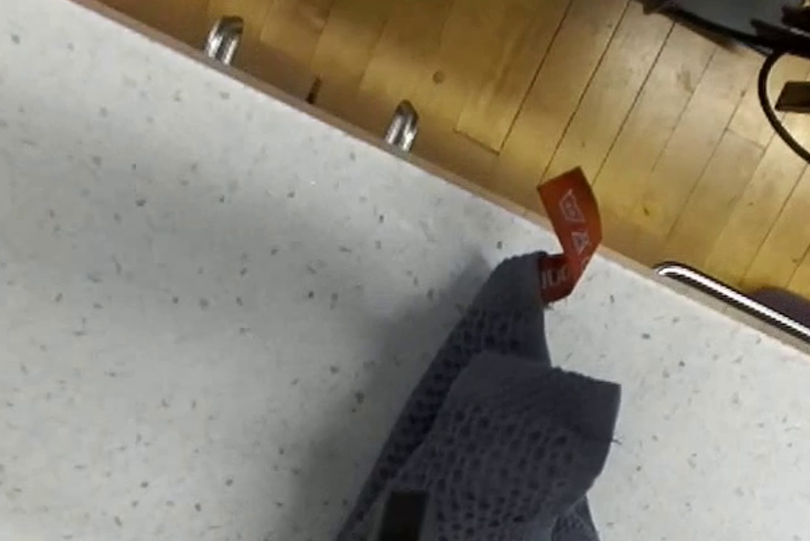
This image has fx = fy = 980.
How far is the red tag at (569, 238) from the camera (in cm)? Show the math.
Real size ≈ 3.3 cm
Edge pixels: (568, 170), (570, 293)
Size in the image = sqrt((570 - 568)^2 + (293 - 170)^2) = 123 px
Depth = focal length * real size / size in the image = 980 * 3.3 / 123 = 26.3 cm
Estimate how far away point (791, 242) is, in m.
1.238
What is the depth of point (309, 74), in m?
1.082
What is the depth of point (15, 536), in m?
0.319
